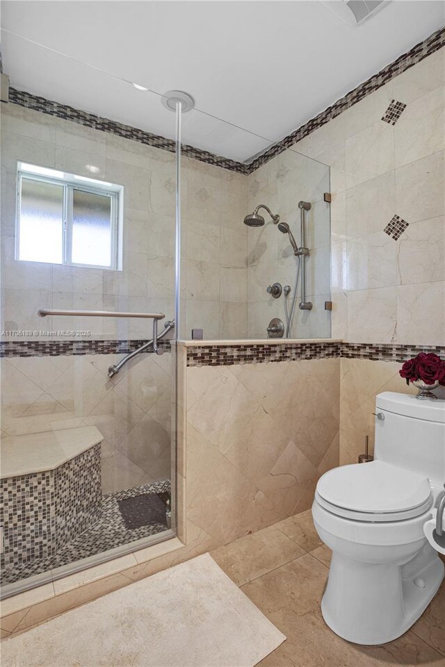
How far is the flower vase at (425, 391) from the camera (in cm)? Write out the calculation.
Opposite edges: (412, 384), (438, 384)
Real size ≈ 12.1 cm
Size in pixels = 438 - 412 = 26 px
Focal length ≈ 330 px
Distance = focal length × real size / size in pixels = 330 × 12.1 / 26 = 153.6 cm
